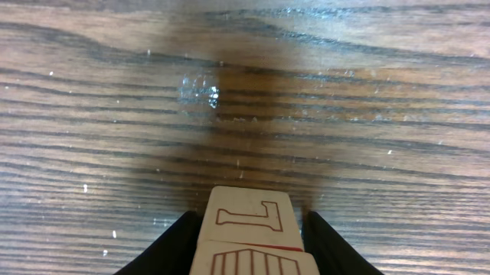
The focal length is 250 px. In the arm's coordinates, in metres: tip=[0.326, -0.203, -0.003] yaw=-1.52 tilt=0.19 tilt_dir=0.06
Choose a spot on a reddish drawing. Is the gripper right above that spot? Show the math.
Reddish drawing: pixel (246, 255)
Going straight down, the gripper lands at: (243, 219)
Error right in the image ~ 0.002 m
Error up in the image ~ 0.012 m (measured in the arm's xy plane; from this camera angle, the point appears below the landing spot)
Image right, in the arm's axes = (cos(yaw), sin(yaw)) = (cos(-1.52), sin(-1.52)) = (0.051, -0.999)
Image up, in the arm's axes = (-sin(yaw), cos(yaw)) = (0.999, 0.051)
Move = error right * image right + error up * image up = 0.002 * (0.051, -0.999) + 0.012 * (0.999, 0.051) = (0.012, -0.001) m
New position = tip + move = (0.326, -0.203) + (0.012, -0.001) = (0.338, -0.204) m
Distance to move = sqrt(0.012**2 + (-0.001)**2) = 0.012 m
Lined up (within 0.02 m)? 0.012 < 0.02, so yes
